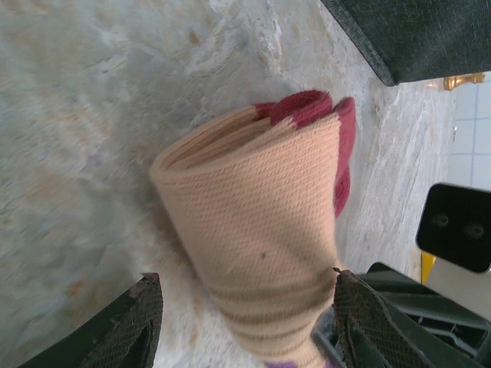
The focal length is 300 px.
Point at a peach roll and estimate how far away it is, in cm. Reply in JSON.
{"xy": [261, 207], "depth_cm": 8.7}
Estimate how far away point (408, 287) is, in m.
0.151
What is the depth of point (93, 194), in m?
0.089
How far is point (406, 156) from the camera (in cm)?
32.2
